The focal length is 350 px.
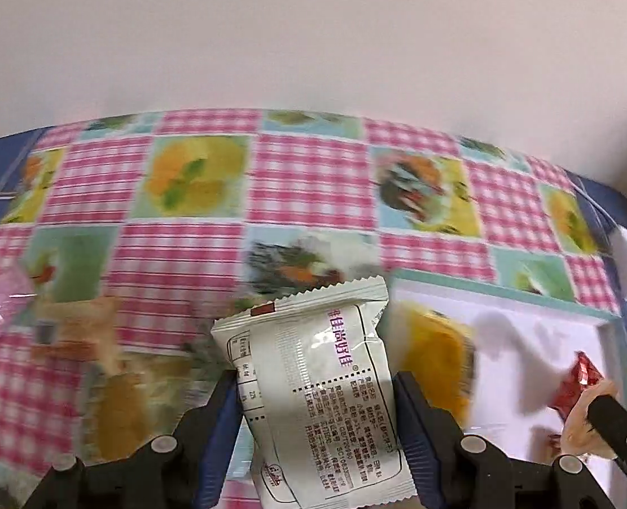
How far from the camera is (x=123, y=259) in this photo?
0.941 feet

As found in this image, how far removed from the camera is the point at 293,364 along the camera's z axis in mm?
106

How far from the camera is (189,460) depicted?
0.211 feet

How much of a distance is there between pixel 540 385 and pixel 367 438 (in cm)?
25.6

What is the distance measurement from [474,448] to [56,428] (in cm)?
29.1

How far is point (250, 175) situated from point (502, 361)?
0.992 ft

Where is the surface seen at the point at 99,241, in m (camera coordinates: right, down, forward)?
(-0.210, -0.018, 0.295)

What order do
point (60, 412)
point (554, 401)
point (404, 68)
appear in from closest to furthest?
point (60, 412) → point (554, 401) → point (404, 68)

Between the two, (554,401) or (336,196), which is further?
(336,196)

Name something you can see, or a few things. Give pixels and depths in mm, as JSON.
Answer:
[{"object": "white snack packet", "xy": [319, 405], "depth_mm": 101}, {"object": "desk", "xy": [204, 174], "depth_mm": 344}, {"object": "white tray", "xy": [531, 332], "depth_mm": 284}]

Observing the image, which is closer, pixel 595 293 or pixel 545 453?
pixel 545 453

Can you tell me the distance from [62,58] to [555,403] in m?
0.68

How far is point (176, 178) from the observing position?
340 mm

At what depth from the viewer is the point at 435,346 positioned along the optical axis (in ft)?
0.72

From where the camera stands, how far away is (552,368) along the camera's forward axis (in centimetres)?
26.4

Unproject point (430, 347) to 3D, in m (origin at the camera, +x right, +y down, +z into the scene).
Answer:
(0.080, 0.062, 0.220)

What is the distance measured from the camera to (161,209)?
1.048 feet

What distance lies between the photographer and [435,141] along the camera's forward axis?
411 mm
